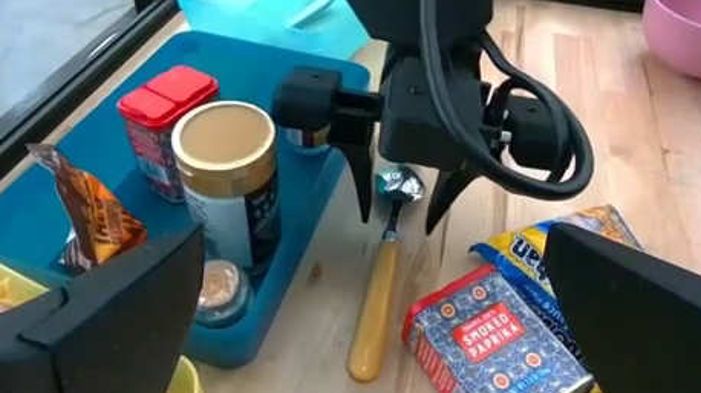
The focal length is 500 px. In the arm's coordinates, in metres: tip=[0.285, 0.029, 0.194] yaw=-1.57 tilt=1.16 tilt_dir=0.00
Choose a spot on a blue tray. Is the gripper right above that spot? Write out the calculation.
Blue tray: at (19, 227)
Going straight down, the gripper lands: below the image
Gap right in the image ≈ -0.215 m
Gap up in the image ≈ 0.133 m
Image right, in the arm's axes = (cos(yaw), sin(yaw)) = (cos(-1.57), sin(-1.57)) = (0.001, -1.000)
Image up, in the arm's axes = (-sin(yaw), cos(yaw)) = (1.000, 0.001)
Move = gap right · image right + gap up · image up = -0.215 · (0.001, -1.000) + 0.133 · (1.000, 0.001) = (0.133, 0.215) m
Goal = tip + move = (0.285, 0.029) + (0.133, 0.215) = (0.418, 0.244) m
Length of the move = √(0.133² + 0.215²) = 0.253 m
Lined up (within 0.02 m)? 0.253 ≥ 0.02, so no
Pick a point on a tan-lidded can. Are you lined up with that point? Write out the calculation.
Tan-lidded can: at (224, 136)
Going straight down, the gripper lands: below the image
Gap right in the image ≈ -0.074 m
Gap up in the image ≈ 0.148 m
Image right, in the arm's axes = (cos(yaw), sin(yaw)) = (cos(-1.57), sin(-1.57)) = (0.001, -1.000)
Image up, in the arm's axes = (-sin(yaw), cos(yaw)) = (1.000, 0.001)
Move = gap right · image right + gap up · image up = -0.074 · (0.001, -1.000) + 0.148 · (1.000, 0.001) = (0.148, 0.074) m
Goal = tip + move = (0.285, 0.029) + (0.148, 0.074) = (0.433, 0.103) m
Length of the move = √(0.148² + 0.074²) = 0.165 m
Lined up (within 0.02 m)? 0.165 ≥ 0.02, so no
